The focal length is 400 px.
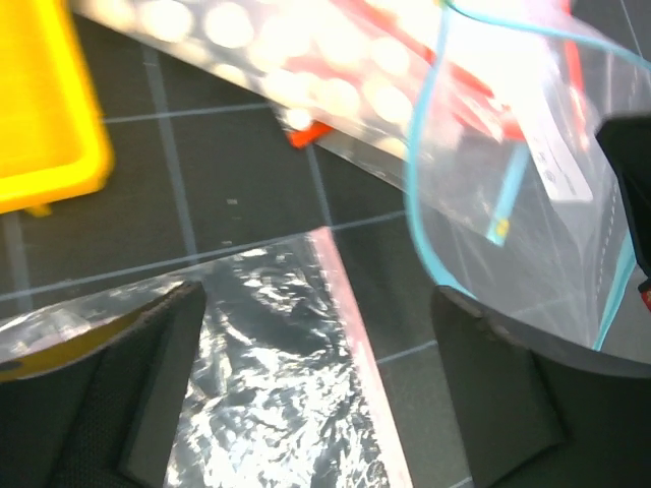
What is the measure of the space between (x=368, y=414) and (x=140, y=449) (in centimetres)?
22.1

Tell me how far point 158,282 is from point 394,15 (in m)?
0.273

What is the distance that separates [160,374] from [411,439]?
0.245 m

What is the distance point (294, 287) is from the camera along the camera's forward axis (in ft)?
0.966

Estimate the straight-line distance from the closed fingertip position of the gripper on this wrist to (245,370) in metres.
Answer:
0.152

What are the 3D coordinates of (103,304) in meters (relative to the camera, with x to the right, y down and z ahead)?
(-0.145, 0.038, 0.257)

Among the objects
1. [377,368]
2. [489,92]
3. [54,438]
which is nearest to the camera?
[54,438]

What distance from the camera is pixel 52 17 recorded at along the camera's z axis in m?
0.221

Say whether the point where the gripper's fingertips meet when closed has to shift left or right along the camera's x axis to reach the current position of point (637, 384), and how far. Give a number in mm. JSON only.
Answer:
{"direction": "right", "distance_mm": 46}

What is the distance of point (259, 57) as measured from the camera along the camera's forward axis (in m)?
0.290

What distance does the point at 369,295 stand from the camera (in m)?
0.310

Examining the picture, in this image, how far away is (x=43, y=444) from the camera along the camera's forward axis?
0.212 ft

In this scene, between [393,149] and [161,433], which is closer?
[161,433]

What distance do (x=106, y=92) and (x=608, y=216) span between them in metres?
0.438

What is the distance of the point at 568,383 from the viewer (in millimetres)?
69

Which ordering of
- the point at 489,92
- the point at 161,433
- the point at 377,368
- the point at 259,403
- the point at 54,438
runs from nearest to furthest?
the point at 54,438 → the point at 161,433 → the point at 259,403 → the point at 377,368 → the point at 489,92

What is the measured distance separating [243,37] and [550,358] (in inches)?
11.49

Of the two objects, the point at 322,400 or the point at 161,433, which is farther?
the point at 322,400

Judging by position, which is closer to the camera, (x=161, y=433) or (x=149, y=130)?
(x=161, y=433)

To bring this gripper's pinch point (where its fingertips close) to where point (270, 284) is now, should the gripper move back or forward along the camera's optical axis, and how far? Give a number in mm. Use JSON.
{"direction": "forward", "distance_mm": 141}

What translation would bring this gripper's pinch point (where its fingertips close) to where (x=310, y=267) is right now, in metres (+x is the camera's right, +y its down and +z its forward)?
(-0.008, -0.002, 0.151)

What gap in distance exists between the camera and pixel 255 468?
0.870 ft

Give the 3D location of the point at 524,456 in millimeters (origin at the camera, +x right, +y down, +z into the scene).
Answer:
(42, 45, 84)

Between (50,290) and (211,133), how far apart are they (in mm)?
151

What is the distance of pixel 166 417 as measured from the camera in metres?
0.114

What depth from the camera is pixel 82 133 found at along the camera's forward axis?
0.708 ft

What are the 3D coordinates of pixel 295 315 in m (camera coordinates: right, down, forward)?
(-0.023, 0.051, 0.291)
